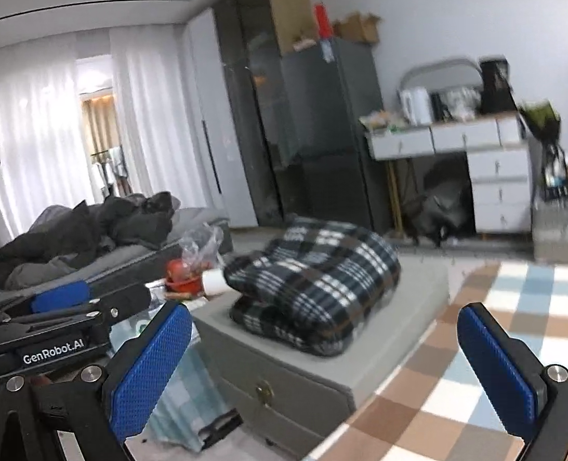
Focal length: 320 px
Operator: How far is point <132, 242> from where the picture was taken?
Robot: 1.48m.
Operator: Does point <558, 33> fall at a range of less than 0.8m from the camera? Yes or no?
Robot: No.
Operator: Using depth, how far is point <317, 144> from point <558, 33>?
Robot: 1.72m.
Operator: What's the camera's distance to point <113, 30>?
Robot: 2.33m.
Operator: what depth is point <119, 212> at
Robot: 1.60m.
